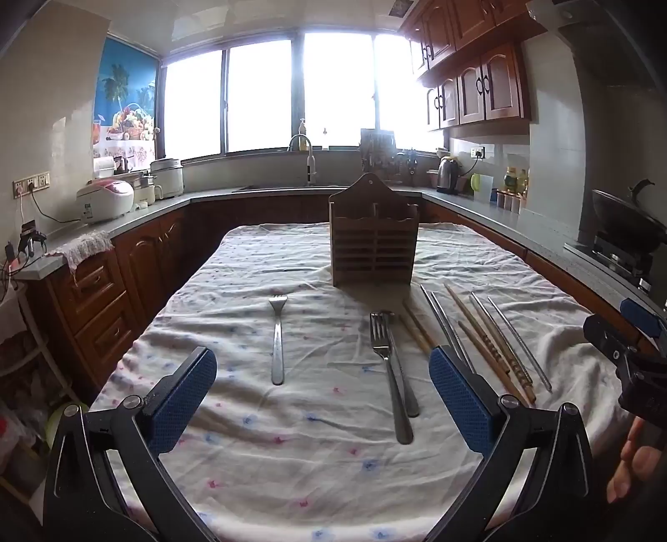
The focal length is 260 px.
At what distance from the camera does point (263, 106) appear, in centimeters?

The camera is 185.0 cm from point (263, 106).

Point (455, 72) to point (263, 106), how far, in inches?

approx 61.4 in

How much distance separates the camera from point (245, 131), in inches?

Its depth is about 76.4 in.

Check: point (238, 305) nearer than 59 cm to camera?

yes

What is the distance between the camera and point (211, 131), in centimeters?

The depth is 190.4 cm.

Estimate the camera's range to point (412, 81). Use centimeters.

Looks like 154.0 cm.

